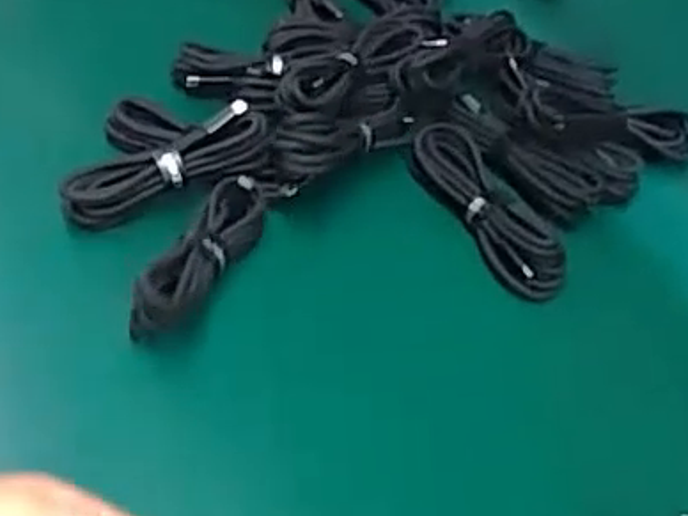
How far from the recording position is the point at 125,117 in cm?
55.0

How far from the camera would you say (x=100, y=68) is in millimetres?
818

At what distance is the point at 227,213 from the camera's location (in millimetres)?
505

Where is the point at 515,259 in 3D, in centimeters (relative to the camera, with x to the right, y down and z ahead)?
(8.4, 0.1, 52.9)

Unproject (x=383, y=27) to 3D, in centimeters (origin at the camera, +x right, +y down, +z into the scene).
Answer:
(2.3, -14.0, 62.9)

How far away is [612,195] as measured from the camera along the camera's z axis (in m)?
0.59

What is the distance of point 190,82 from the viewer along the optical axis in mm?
597

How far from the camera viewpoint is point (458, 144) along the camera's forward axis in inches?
22.94

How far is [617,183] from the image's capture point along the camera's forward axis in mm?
589

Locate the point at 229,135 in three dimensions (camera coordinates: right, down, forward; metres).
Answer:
(-0.060, -0.064, 0.527)

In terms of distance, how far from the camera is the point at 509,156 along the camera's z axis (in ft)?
1.93

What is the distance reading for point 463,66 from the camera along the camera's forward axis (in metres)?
0.61
